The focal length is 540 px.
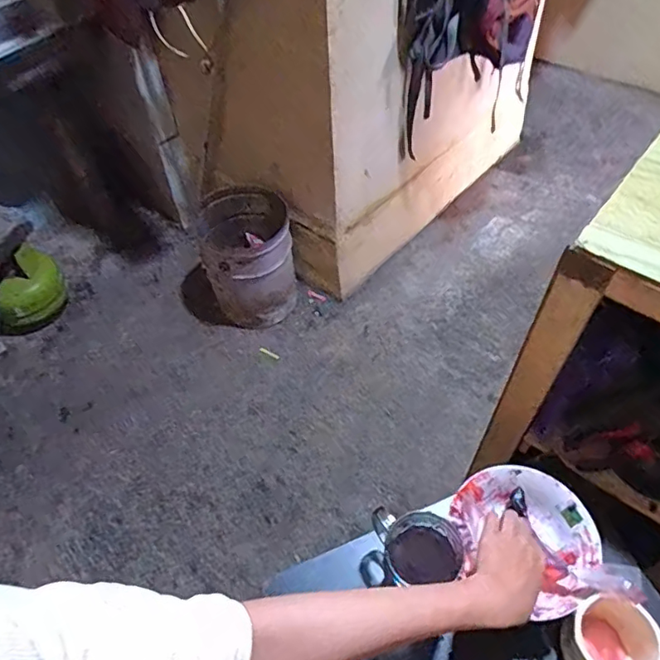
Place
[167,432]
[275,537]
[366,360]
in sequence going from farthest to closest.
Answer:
[366,360] > [167,432] > [275,537]

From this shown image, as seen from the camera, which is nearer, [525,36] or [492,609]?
[492,609]

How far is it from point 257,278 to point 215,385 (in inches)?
12.98

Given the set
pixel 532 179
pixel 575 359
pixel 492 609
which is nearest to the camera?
pixel 492 609

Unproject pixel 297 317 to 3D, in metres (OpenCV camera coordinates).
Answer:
(-0.104, -0.041, 1.729)

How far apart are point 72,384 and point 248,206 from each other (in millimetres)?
715

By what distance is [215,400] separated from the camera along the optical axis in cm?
152.7

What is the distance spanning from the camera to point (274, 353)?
1.616m

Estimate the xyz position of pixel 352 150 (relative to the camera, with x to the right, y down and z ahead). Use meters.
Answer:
(0.062, -0.490, 1.482)

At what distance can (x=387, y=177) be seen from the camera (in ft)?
5.433

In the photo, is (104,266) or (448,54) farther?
(104,266)

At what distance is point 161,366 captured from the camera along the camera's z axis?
1.583 m

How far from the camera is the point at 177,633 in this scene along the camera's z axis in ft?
1.048

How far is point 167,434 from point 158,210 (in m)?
0.911

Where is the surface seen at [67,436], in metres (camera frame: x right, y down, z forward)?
(-0.714, 0.290, 1.478)

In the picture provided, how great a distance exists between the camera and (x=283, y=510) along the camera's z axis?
136.2 cm

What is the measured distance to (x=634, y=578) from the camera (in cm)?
50.3

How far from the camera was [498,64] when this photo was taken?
1676 millimetres

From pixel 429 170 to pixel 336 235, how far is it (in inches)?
19.04

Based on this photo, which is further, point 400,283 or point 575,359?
point 400,283

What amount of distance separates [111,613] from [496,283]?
1.677 meters

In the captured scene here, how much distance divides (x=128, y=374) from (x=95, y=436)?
0.195m

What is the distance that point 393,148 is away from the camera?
1607 mm
